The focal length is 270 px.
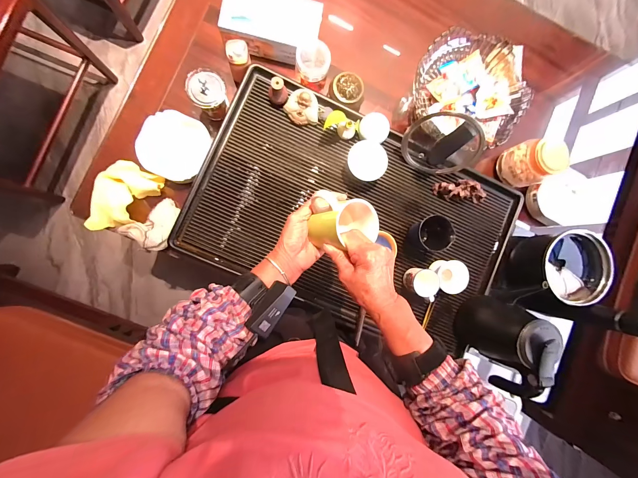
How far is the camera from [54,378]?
0.96 metres

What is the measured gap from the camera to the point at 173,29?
2.208 ft

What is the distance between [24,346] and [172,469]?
1115mm

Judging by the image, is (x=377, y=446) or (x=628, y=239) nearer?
(x=377, y=446)

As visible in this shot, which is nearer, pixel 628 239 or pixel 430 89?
pixel 430 89

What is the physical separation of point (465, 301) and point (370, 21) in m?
0.78

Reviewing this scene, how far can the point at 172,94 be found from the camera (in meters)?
0.70

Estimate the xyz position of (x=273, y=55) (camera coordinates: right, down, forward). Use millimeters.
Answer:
(-115, -459, 671)

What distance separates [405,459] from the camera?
210 mm

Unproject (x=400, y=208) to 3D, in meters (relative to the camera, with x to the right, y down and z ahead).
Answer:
(0.207, -0.077, 0.679)

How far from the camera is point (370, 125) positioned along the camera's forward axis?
64.0cm

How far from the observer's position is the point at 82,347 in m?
1.02

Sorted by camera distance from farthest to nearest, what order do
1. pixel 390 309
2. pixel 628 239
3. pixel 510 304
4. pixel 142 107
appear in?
pixel 628 239
pixel 142 107
pixel 510 304
pixel 390 309

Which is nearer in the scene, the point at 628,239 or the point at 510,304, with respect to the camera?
the point at 510,304

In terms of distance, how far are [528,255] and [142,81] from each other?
1068 mm

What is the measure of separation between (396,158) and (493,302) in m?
0.42

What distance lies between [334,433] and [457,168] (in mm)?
663

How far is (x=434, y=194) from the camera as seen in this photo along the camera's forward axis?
68.0cm

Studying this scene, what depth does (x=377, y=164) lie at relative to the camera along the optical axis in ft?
2.02

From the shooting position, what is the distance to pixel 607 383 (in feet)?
3.02

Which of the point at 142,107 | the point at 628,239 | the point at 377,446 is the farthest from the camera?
the point at 628,239

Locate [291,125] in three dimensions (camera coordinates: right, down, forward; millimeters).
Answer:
(-67, -281, 662)

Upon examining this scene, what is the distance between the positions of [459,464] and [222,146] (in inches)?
26.96
